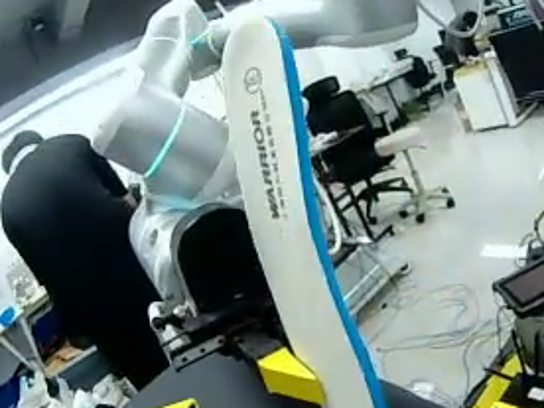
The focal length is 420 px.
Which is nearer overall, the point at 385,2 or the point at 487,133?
the point at 385,2

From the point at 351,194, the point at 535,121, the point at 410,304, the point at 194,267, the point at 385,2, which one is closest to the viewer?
the point at 194,267

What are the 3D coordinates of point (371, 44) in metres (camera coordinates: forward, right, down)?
(0.514, 0.123, -0.215)

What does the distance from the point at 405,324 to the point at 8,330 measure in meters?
4.012

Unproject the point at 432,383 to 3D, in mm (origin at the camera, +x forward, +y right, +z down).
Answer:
(1286, 554, 627)

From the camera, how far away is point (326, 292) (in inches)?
6.56

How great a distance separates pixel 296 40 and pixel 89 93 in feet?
15.291

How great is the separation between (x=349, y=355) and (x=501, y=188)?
2.676 meters

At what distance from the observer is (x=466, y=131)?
395.6 cm

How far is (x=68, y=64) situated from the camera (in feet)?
13.594

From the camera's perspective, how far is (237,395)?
512 mm

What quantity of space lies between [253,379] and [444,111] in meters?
5.326

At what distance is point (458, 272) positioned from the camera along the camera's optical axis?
5.988ft

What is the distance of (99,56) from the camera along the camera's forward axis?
4293 mm

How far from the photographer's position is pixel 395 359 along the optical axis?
151.3cm

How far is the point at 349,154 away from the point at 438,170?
110.4cm

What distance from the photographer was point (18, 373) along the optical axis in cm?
364.6

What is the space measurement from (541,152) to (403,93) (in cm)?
283.7

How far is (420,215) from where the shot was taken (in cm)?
259.5

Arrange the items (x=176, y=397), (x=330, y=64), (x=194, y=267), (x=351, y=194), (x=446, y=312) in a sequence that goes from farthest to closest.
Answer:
(x=330, y=64) > (x=351, y=194) > (x=446, y=312) > (x=176, y=397) > (x=194, y=267)

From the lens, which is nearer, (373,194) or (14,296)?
(373,194)

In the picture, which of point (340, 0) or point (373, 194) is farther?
point (373, 194)

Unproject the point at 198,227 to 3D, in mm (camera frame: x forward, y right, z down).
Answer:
(294, -53, 16)
